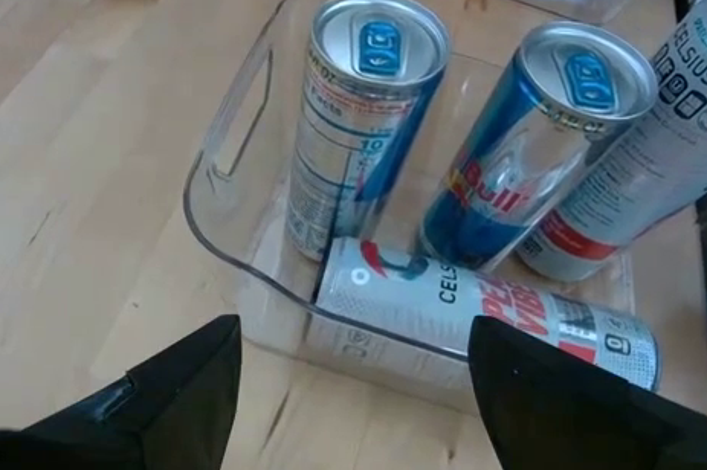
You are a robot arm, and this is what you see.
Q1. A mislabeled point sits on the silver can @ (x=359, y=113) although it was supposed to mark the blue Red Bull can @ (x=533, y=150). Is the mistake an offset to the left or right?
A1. Left.

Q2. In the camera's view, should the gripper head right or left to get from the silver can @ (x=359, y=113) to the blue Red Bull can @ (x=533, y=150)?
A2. Right.

